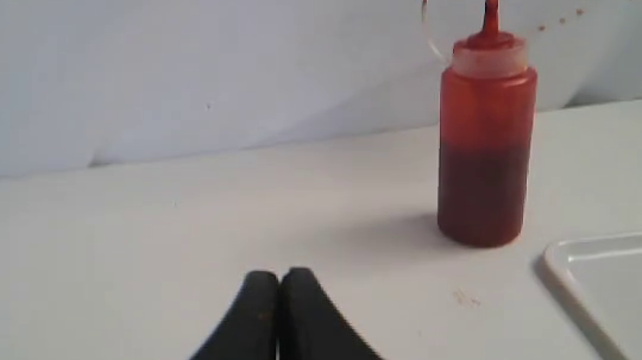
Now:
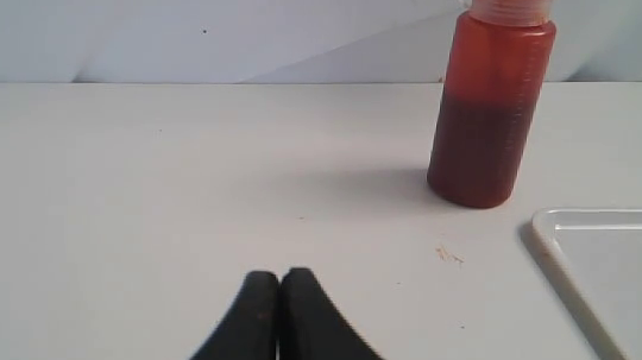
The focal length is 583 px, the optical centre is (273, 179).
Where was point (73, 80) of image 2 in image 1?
[88, 165]
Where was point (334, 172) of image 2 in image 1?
[347, 227]
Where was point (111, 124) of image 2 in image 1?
[131, 204]
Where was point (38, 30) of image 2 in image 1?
[56, 124]
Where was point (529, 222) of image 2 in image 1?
[542, 256]
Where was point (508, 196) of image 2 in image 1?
[518, 233]
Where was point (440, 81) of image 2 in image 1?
[437, 126]
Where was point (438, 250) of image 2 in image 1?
[455, 294]
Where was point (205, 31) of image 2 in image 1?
[210, 106]
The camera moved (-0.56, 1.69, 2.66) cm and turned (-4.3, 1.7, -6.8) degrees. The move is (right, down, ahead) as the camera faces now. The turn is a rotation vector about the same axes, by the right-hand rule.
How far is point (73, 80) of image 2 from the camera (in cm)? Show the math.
In image 1: (88, 165)
Lens distortion: small
With the camera's turn undone = (88, 165) rotated by (4.3, -1.7, 6.8) degrees = (73, 98)
Shift in y = 98 - 80 = 18 px
Pixels from centre = 98 - 179 = -81 px
Depth = (focal length * move down - pixels from centre * move ahead) / shift = (583 * 1.69 - (-81) * 2.66) / 18 = (985.27 - (-215.46)) / 18 = 1200.73 / 18 = 66.7 cm
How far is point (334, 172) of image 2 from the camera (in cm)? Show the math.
In image 1: (347, 227)
Lens distortion: small
With the camera's turn undone = (347, 227) rotated by (4.3, -1.7, 6.8) degrees = (326, 190)
Shift in y = 190 - 172 = 18 px
Pixels from centre = 190 - 179 = 11 px
Depth = (focal length * move down - pixels from centre * move ahead) / shift = (583 * 1.69 - 11 * 2.66) / 18 = (985.27 - 29.26) / 18 = 956.01 / 18 = 53.1 cm
